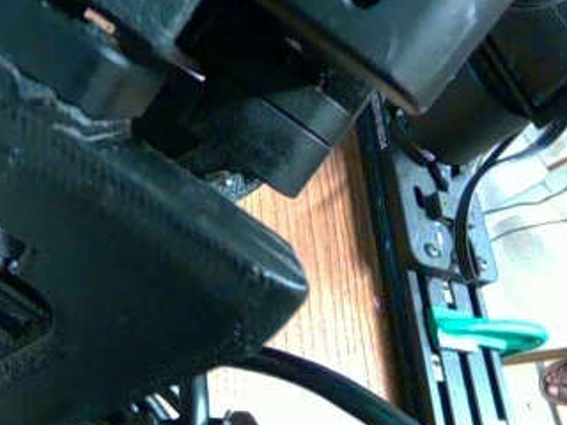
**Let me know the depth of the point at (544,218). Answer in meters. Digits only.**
2.221

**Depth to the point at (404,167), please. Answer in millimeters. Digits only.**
364

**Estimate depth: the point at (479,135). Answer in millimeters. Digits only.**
349

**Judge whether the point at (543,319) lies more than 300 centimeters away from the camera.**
No.

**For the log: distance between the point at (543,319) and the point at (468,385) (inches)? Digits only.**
69.3

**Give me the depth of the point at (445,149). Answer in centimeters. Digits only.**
36.5

